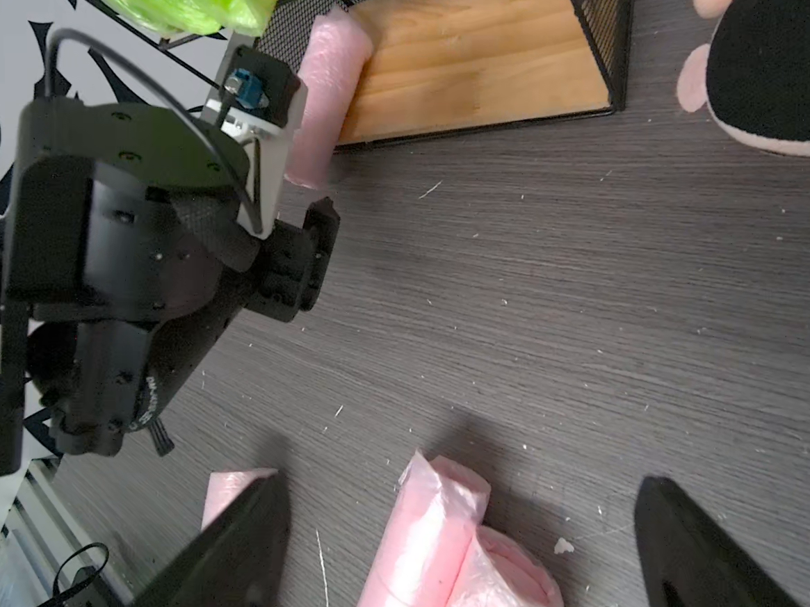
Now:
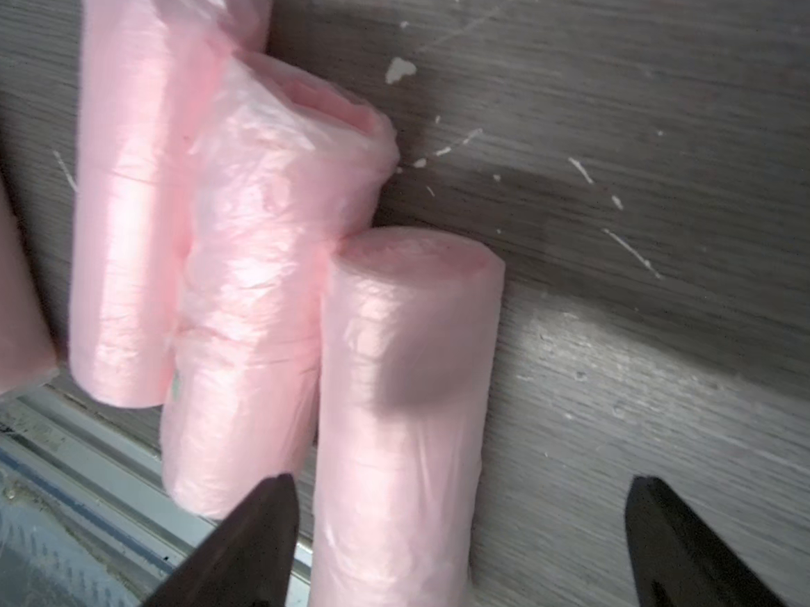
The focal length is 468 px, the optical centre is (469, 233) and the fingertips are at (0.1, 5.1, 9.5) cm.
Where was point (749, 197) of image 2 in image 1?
out of view
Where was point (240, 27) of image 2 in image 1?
[479, 515]
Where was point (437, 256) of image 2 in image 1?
out of view
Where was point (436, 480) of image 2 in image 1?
out of view
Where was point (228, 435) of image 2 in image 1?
out of view
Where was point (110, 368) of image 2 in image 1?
out of view
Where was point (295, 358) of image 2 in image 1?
out of view
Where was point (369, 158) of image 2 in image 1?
out of view
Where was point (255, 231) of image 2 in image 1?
out of view
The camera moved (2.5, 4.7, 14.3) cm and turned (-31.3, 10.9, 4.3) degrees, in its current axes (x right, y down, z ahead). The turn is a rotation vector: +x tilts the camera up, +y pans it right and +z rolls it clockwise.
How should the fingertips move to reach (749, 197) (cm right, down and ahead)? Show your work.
Same point in image 1: out of view, so can't triangulate
Estimated depth ~ 11.8 cm
Right of the camera = (x - centre x) * depth / focal length = (749 - 469) * 11.8 / 468 = 7.1 cm
Down from the camera = (y - centre y) * depth / focal length = (197 - 233) * 11.8 / 468 = -0.9 cm
From the fingertips = (right, down, depth) - fingertips = (7.1, -0.9, 11.8) - (0.1, 5.1, 9.5) = (7.0, -6.0, 2.3) cm
Between the fingers? no
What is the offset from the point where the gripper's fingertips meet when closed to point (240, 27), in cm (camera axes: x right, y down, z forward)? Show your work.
Same point in image 1: (479, 515)
Lens distortion: small, but non-square pixels can throw off triangulation
Estimated depth ~ 13.5 cm
Right of the camera ~ -6.6 cm
Down from the camera ~ -5.5 cm
From the fingertips = (right, down, depth) - fingertips = (-6.6, -5.5, 13.5) - (0.1, 5.1, 9.5) = (-6.7, -10.6, 4.0) cm
Between the fingers? no
